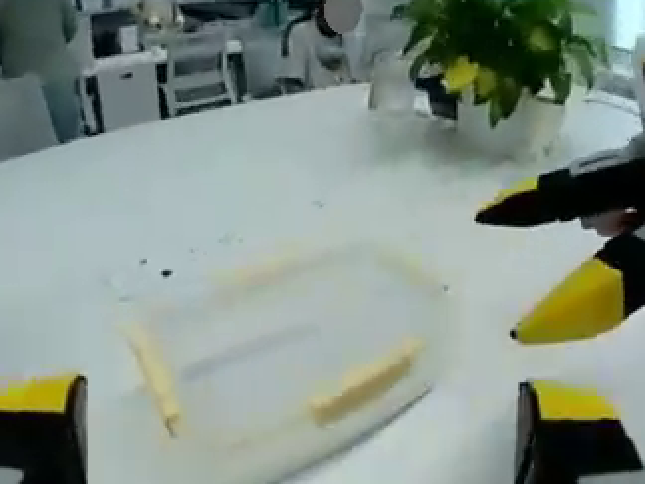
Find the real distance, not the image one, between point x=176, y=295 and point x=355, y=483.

It comes to 23.1 cm.

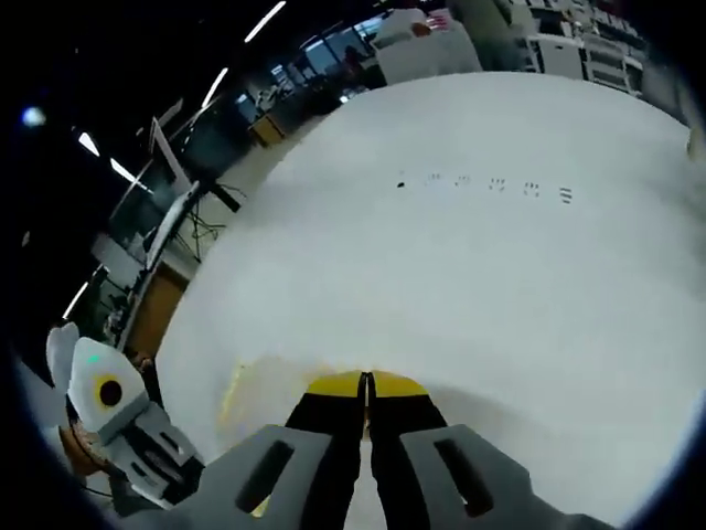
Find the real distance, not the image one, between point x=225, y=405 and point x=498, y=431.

It comes to 31.0 cm.

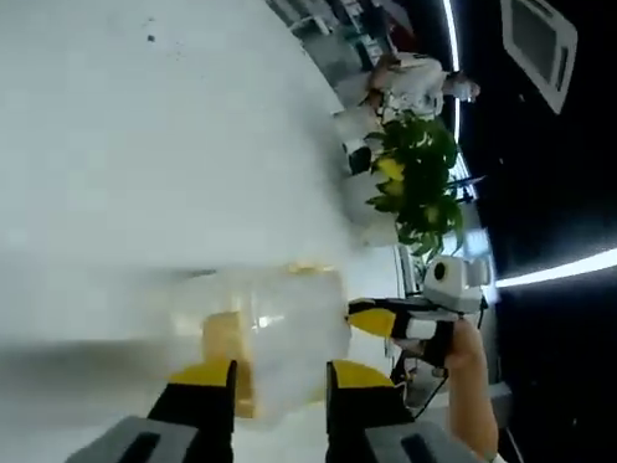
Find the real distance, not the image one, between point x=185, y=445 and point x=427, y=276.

It comes to 32.6 cm.

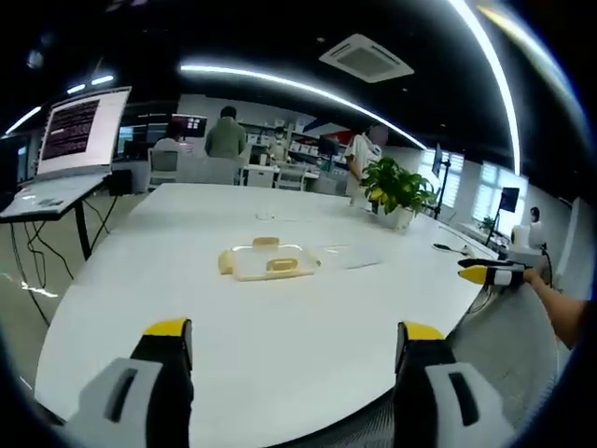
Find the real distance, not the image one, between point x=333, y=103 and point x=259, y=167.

It comes to 338.3 cm.

